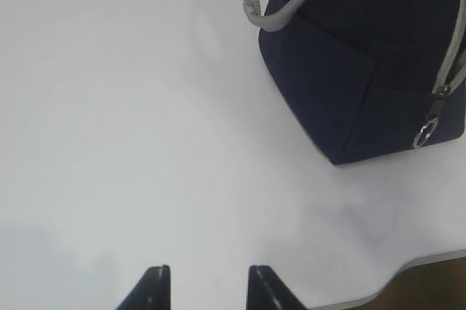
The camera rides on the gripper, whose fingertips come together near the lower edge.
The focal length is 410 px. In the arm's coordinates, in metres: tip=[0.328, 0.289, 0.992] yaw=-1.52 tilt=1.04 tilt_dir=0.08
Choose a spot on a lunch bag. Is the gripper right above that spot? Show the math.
Lunch bag: at (352, 75)
Going straight down, the gripper lands: below the image
Offset right in the image ≈ 0.113 m
Offset up in the image ≈ 0.225 m
Image right, in the arm's axes = (cos(yaw), sin(yaw)) = (cos(-1.52), sin(-1.52)) = (0.051, -0.999)
Image up, in the arm's axes = (-sin(yaw), cos(yaw)) = (0.999, 0.051)
Move = offset right × image right + offset up × image up = 0.113 × (0.051, -0.999) + 0.225 × (0.999, 0.051) = (0.231, -0.101) m
Target = tip + move = (0.328, 0.289) + (0.231, -0.101) = (0.559, 0.188) m
Distance to move = √(0.231² + (-0.101)²) = 0.252 m
Lined up (within 0.02 m)? 0.252 ≥ 0.02, so no
